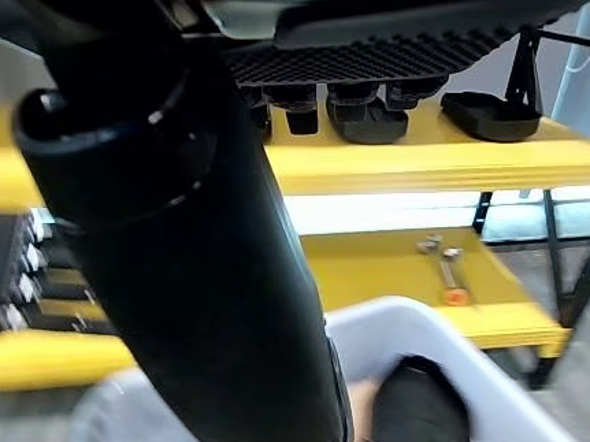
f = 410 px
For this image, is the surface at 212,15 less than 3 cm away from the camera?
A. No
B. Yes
A
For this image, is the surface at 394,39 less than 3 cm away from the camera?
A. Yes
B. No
B
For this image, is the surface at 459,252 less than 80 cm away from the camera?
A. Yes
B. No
B
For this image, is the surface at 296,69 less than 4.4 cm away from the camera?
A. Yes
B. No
B
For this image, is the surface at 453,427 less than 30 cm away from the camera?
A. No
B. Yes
A
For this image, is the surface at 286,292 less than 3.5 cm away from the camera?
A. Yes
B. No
B
